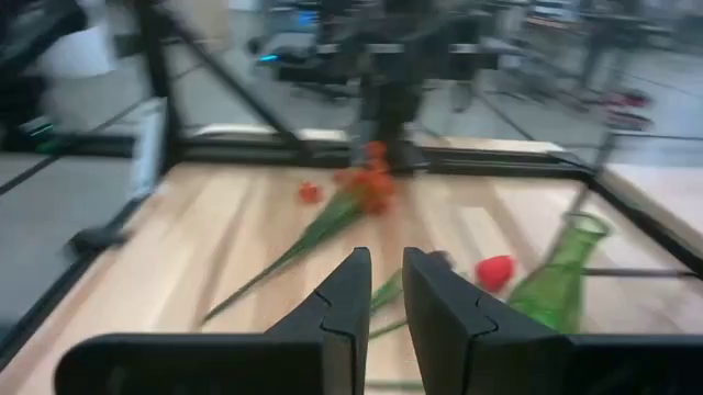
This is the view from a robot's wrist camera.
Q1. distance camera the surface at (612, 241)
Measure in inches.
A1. Around 19.4in.

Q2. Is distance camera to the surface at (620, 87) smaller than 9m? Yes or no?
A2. Yes

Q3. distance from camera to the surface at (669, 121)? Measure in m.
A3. Looks like 3.532m.

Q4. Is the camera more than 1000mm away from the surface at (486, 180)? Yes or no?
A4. No

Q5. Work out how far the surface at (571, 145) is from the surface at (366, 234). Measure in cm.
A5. I'd say 327.9cm.

